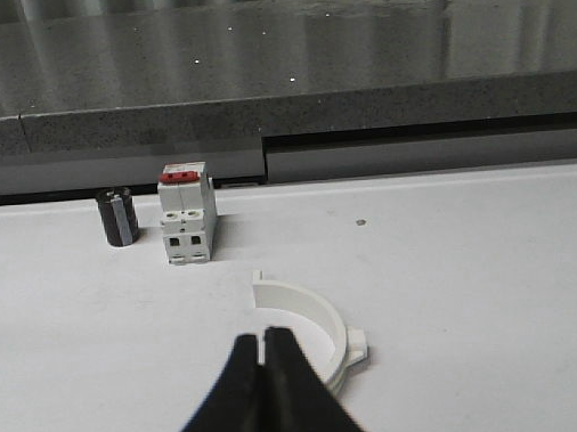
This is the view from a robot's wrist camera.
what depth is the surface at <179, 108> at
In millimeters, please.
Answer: 521
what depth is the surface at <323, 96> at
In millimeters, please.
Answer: 516
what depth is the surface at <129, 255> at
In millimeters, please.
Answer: 475
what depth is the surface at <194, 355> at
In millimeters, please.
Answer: 364
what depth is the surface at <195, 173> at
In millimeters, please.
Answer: 440
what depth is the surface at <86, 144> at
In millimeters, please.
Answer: 536
